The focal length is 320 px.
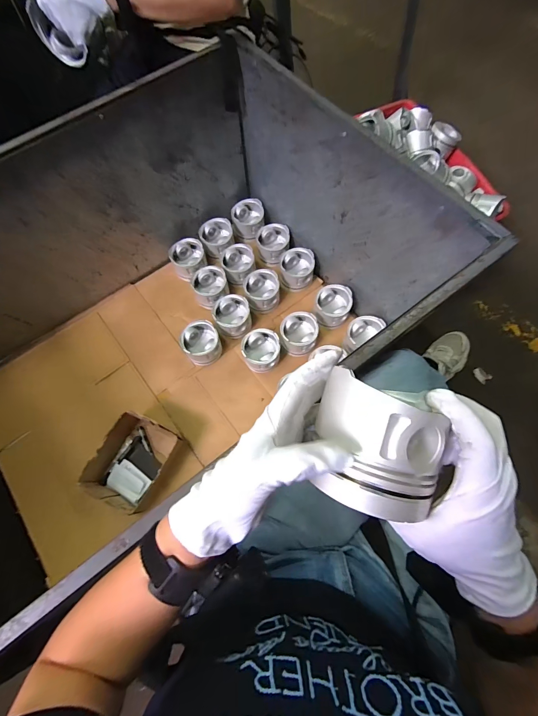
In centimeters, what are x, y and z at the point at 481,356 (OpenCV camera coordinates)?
(71.8, -0.5, 107.5)

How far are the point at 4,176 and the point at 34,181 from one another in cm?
4.9

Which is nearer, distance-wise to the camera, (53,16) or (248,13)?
(53,16)

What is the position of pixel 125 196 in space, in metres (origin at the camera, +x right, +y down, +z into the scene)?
(-0.352, -0.395, 0.778)

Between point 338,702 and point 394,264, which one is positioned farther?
point 394,264

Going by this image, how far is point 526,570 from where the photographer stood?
243 millimetres

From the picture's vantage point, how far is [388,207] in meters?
0.610

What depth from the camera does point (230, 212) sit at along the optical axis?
1017mm

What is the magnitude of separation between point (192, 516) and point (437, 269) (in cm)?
60.3

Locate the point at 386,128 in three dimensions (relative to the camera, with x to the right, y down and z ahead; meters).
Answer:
(0.331, -0.648, 0.895)

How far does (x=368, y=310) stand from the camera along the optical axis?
34.77 inches

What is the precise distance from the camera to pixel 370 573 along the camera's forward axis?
389 mm

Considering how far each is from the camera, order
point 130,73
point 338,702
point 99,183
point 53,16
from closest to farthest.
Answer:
point 338,702 < point 53,16 < point 99,183 < point 130,73

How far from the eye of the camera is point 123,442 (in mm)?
830

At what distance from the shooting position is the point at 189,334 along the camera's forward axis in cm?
87.3

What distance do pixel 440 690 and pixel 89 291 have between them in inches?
42.46

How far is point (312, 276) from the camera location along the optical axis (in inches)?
37.52

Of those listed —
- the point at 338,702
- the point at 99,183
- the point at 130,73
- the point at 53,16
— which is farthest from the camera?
the point at 130,73

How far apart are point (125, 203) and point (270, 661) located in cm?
89.7

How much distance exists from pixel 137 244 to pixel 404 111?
0.946 meters

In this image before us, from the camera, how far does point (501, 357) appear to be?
105.9 cm

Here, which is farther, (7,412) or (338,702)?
(7,412)

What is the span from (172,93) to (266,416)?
784mm
